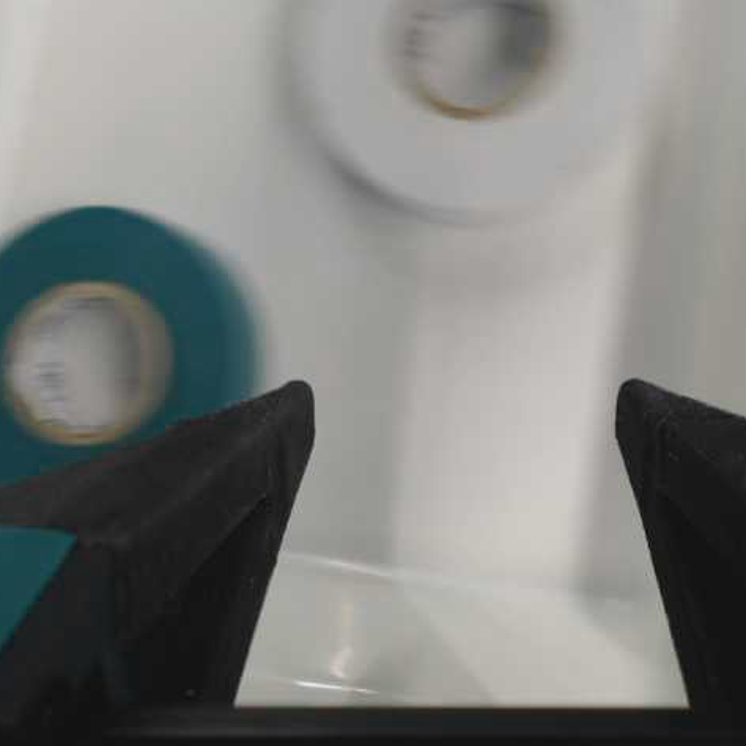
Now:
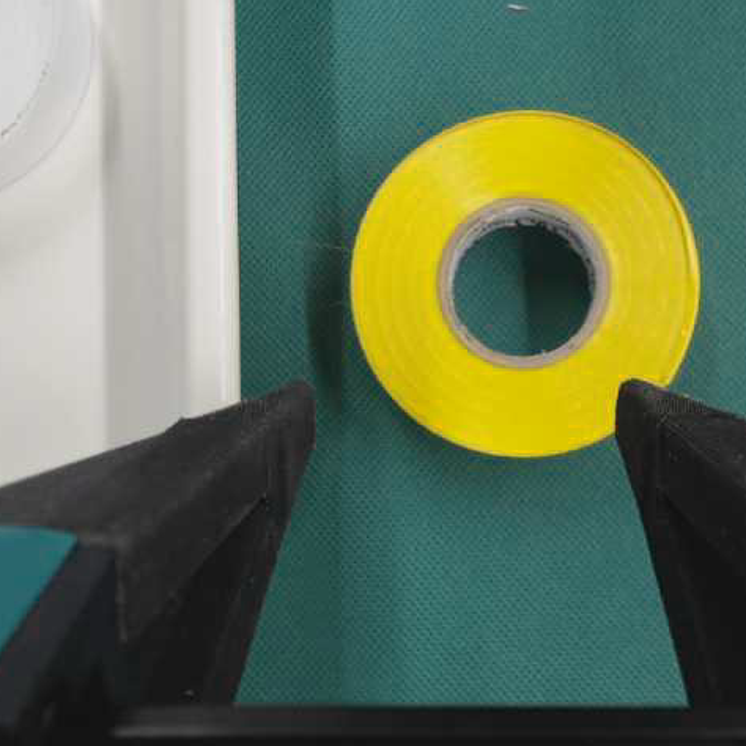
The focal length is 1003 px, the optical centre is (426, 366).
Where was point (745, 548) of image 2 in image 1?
on the gripper
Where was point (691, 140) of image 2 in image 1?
out of view
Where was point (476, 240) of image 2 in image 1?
out of view
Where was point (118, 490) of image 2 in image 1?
on the gripper
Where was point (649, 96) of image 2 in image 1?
out of view
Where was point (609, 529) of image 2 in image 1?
out of view
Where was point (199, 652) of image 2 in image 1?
on the gripper
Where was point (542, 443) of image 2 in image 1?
out of view
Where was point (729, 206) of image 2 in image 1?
out of view
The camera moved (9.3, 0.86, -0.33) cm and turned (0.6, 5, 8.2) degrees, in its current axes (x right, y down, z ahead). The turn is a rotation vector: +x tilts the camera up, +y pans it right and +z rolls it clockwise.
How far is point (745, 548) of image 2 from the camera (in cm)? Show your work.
In image 1: it moves with the camera, so can't triangulate
Depth by eye ≈ 11.0 cm
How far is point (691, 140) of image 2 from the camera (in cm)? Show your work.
In image 1: out of view, so can't triangulate
Depth by eye ≈ 22.9 cm
